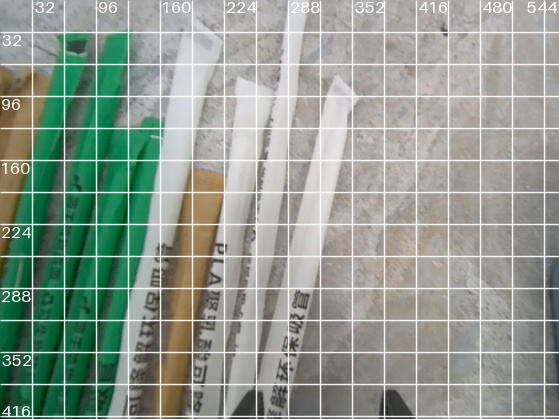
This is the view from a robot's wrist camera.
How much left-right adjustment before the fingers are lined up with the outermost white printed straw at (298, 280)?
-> 1.0 cm left
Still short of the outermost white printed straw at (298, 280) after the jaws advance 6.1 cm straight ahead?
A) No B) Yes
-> A
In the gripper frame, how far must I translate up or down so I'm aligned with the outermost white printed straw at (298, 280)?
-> 1.8 cm up
